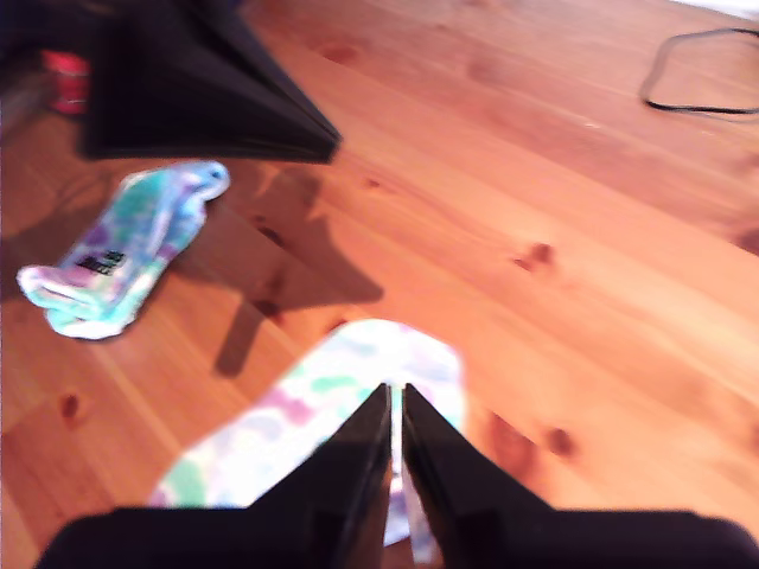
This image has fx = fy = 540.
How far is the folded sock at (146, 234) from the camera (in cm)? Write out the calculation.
Real size ≈ 17.8 cm
Endpoints: (47, 321), (224, 167)
Size in the image = √((224 - 47)² + (321 - 167)²) = 235 px
Depth = focal length × real size / size in the image = 540 × 17.8 / 235 = 40.9 cm
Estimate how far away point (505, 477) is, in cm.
8.7
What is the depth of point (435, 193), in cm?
41.7
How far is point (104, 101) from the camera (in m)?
0.165
